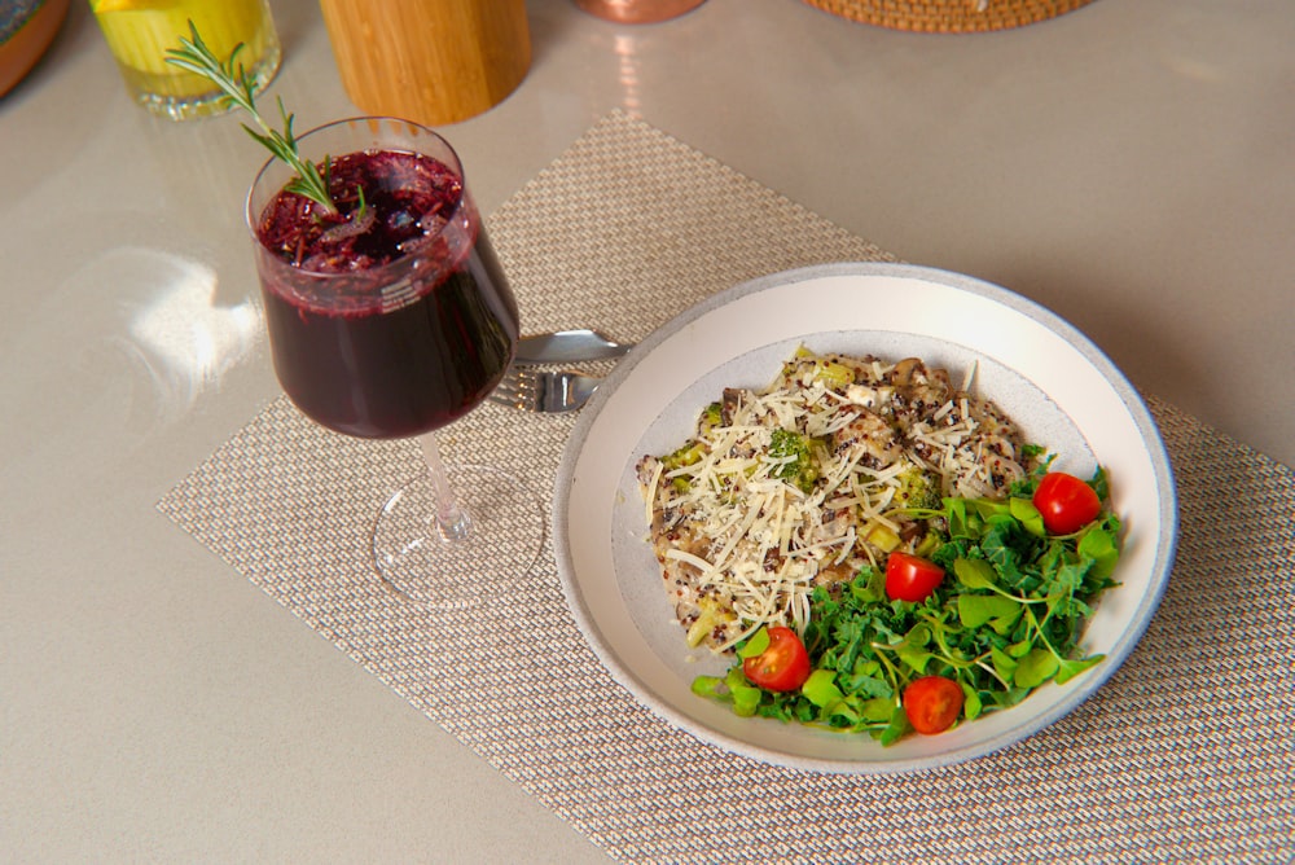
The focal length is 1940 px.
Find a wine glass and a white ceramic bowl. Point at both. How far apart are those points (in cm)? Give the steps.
Wine glass: pixel (399, 339), depth ≈ 69.0 cm
White ceramic bowl: pixel (848, 325), depth ≈ 81.9 cm
Gap in the image plane ≈ 17.4 cm
Depth gap = 81.9 − 69.0 = 12.9 cm
Straight-line distance = √(gap in the image plane² + depth gap²) = √(17.4² + 12.9²) = 21.7 cm
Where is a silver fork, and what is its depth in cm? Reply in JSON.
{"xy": [544, 390], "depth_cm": 84.8}
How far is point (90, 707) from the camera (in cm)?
80.6
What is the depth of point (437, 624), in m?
0.808
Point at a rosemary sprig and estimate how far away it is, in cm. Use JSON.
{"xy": [247, 102], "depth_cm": 67.7}
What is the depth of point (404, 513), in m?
0.847
